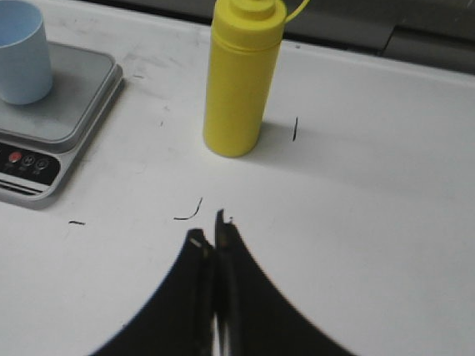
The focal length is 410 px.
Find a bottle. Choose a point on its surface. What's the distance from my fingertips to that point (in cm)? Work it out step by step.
Where the fingertips would meet: pixel (216, 258), depth: about 11.7 cm
Bottle: pixel (250, 14), depth: about 32.9 cm
Ahead = object depth - fingertip depth = 32.9 - 11.7 = 21.2 cm
Right of the fingertips: about 3.3 cm
Down from the fingertips: about -13.7 cm
Distance = sqrt(ahead^2 + right^2 + down^2) = sqrt(21.2^2 + 3.3^2 + (-13.7)^2) = 25.5 cm
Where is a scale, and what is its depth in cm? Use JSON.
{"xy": [11, 153], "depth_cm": 41.3}
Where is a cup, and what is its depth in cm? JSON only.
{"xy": [2, 32], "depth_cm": 41.5}
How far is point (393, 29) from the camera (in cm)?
56.0
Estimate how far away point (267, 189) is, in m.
0.434
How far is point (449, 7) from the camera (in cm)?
50.7
